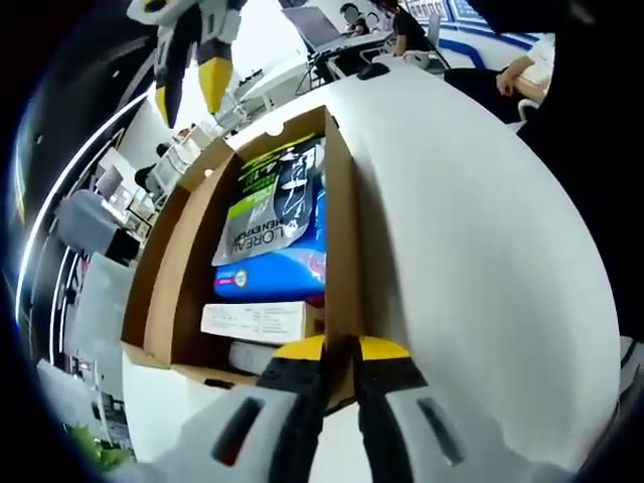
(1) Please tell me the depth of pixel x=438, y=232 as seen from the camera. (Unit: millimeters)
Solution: 183
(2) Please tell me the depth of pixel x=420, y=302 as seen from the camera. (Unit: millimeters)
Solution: 162
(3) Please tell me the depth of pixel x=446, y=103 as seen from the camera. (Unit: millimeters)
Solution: 274
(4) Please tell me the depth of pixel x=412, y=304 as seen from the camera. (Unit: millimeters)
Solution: 164
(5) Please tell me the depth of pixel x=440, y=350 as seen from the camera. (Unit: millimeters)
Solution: 136
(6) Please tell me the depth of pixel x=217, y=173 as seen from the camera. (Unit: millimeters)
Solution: 261
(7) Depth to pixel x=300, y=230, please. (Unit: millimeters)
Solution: 163
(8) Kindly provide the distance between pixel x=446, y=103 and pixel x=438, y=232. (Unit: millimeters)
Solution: 274
